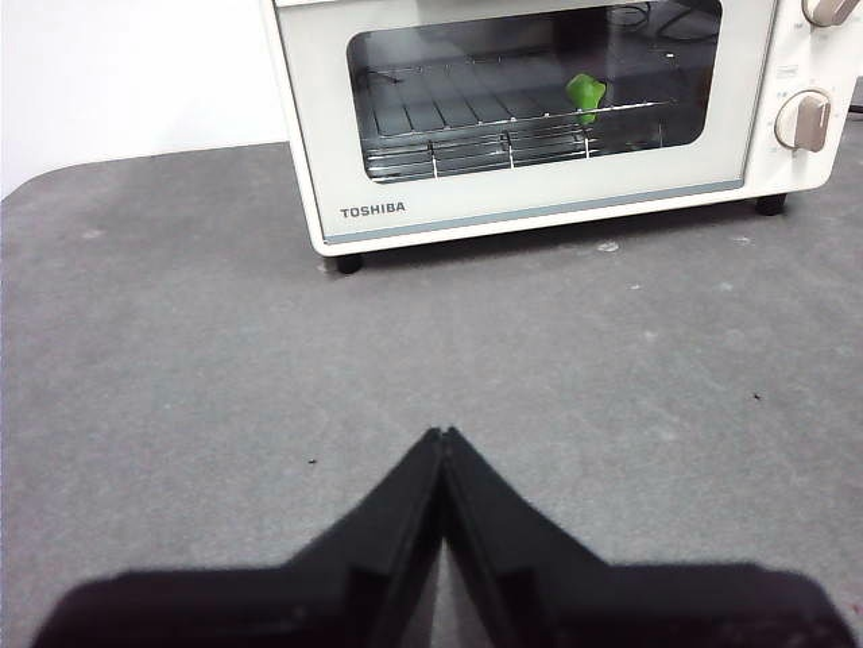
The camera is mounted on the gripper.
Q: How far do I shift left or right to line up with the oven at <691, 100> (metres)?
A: right 0.159 m
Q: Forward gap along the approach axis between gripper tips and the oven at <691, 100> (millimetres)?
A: about 315 mm
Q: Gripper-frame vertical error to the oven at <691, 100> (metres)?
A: up 0.067 m
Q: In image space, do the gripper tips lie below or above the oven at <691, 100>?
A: below
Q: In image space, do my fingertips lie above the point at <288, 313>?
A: no
